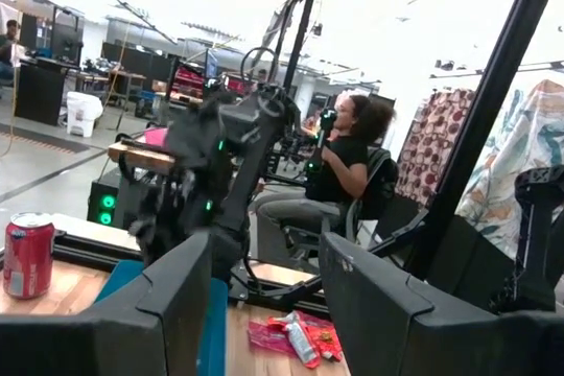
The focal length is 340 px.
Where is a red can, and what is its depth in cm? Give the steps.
Position in the image: (30, 229)
Opposite edges: (25, 298), (32, 213)
Size in pixels = √((32 - 25)² + (298 - 213)²) = 85 px
Physical size ≈ 13.2 cm
Distance from the camera = focal length × physical size / size in pixels = 340 × 13.2 / 85 = 52.8 cm
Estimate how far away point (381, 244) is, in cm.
63.2
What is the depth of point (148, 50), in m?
4.93
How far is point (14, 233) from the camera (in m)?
0.49
